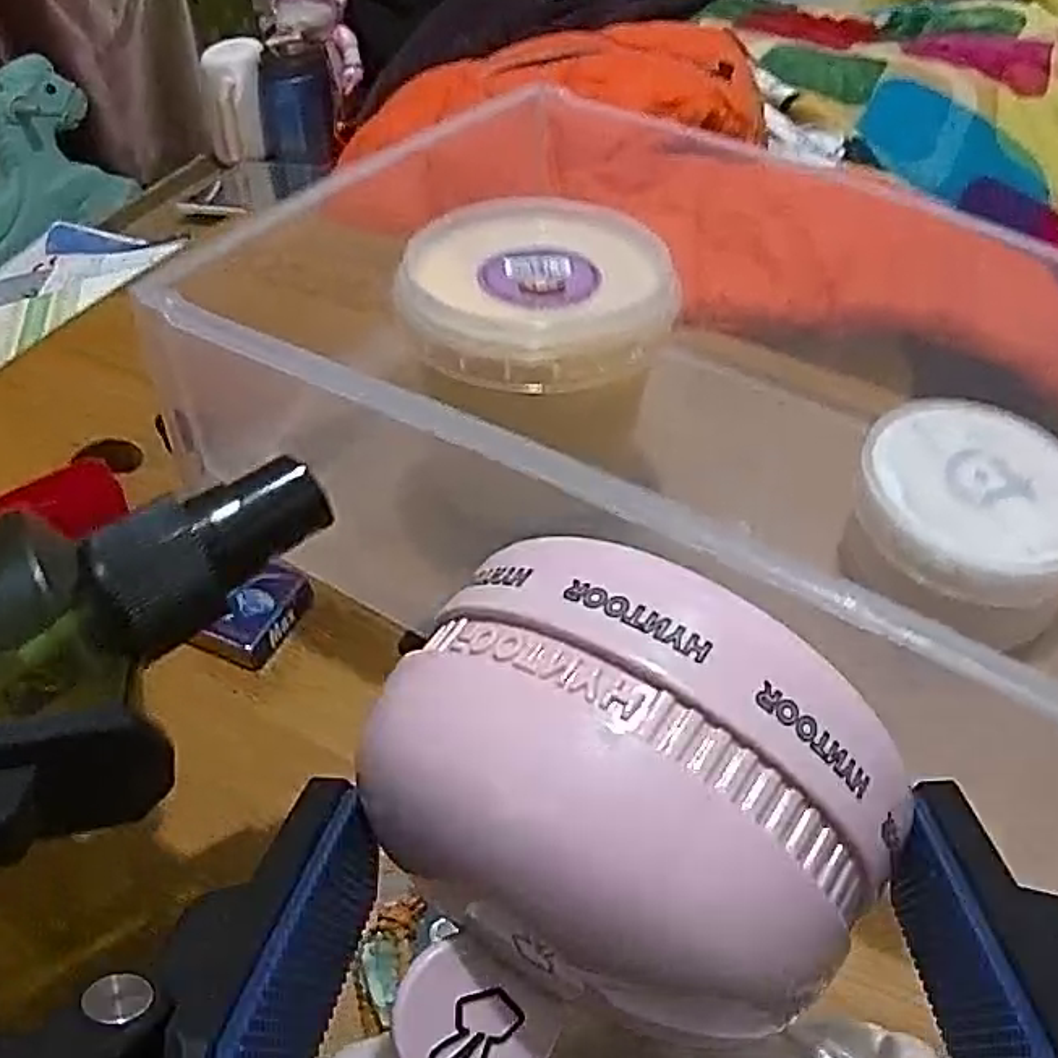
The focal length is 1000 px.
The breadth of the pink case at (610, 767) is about 5.3 cm.
